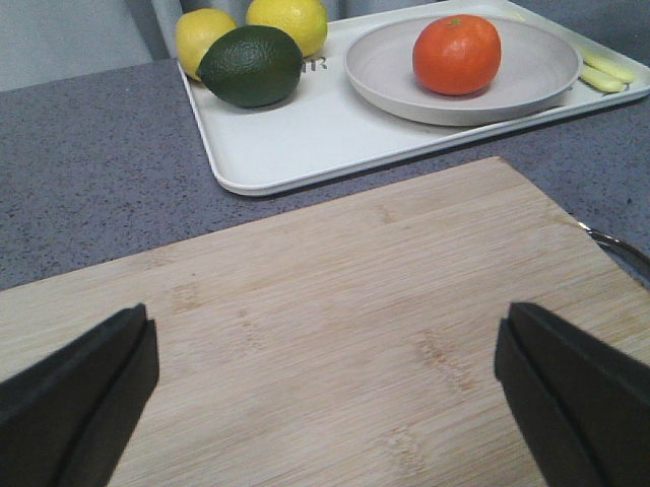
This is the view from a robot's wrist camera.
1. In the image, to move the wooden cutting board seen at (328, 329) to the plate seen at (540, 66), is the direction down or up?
Up
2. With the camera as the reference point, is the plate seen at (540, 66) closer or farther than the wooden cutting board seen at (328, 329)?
Farther
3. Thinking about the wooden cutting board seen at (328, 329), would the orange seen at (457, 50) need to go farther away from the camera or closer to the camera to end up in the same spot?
Closer
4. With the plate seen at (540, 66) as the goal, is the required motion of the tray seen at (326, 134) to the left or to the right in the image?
Right
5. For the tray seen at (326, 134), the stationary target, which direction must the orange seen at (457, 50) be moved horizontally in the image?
Left
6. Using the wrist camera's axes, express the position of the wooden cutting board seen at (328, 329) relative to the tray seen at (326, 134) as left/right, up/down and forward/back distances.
0.1 centimetres to the right; 12.2 centimetres down; 15.7 centimetres back
